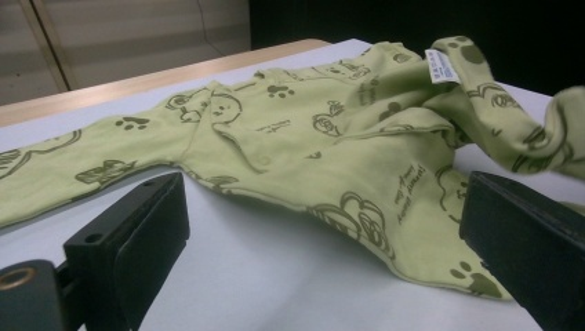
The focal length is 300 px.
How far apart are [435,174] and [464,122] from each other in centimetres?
4.1

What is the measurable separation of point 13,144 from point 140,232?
0.265 metres

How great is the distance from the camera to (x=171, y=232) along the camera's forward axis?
8.2cm

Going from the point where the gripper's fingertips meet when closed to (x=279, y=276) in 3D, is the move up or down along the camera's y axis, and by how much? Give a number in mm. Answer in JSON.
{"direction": "down", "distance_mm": 55}

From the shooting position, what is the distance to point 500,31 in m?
0.700

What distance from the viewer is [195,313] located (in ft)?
0.484

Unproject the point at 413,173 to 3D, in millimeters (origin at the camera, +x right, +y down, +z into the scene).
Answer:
(80, 5, 199)

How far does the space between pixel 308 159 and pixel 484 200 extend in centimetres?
11.2

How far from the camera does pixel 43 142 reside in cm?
24.6

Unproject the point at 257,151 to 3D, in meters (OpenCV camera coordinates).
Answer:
(-0.029, -0.011, 0.244)

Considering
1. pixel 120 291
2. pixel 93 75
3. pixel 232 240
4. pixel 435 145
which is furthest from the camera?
pixel 93 75

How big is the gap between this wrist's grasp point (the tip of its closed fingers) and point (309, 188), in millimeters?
52

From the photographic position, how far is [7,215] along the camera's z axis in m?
0.183

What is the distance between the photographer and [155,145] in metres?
0.248

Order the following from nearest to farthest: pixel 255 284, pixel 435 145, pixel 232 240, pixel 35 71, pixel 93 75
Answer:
pixel 255 284 < pixel 232 240 < pixel 435 145 < pixel 35 71 < pixel 93 75

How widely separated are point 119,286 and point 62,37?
56.12 inches

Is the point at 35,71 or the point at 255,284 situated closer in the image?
the point at 255,284

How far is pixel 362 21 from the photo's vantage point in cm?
109.0

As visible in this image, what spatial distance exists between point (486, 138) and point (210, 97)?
9.78 inches

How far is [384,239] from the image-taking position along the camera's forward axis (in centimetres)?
16.4

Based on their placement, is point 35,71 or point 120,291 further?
point 35,71

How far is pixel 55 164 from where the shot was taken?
0.224m

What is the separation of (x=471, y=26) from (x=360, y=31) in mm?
432

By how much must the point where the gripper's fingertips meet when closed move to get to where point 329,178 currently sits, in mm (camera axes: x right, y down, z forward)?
(10, 0, 55)

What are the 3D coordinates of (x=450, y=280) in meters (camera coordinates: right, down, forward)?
(0.087, 0.064, 0.164)

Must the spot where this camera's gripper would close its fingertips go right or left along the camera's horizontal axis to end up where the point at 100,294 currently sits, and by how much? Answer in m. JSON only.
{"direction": "left", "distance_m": 0.048}

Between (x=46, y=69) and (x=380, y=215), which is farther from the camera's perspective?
(x=46, y=69)
